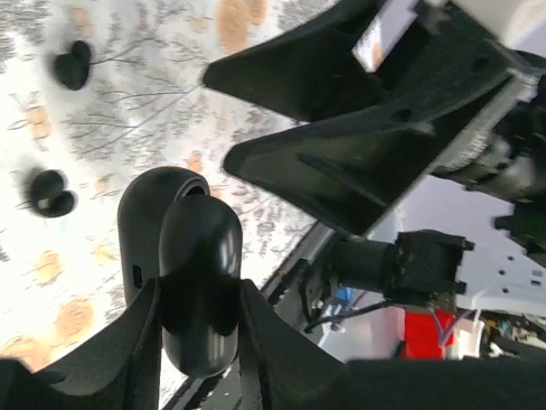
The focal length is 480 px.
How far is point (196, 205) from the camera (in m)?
0.13
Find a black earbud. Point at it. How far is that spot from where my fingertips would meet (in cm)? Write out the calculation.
Where the fingertips would meet: pixel (204, 284), depth ≈ 14.9 cm
Black earbud: pixel (53, 201), depth ≈ 25.6 cm
Ahead = object depth − fingertip depth = 25.6 − 14.9 = 10.7 cm
Right of the fingertips ≈ -8.2 cm
Down from the fingertips ≈ -3.1 cm
Straight-line distance = √(ahead² + right² + down²) = √(10.7² + (-8.2)² + (-3.1)²) = 13.8 cm
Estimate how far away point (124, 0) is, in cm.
28.6
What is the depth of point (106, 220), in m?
0.29
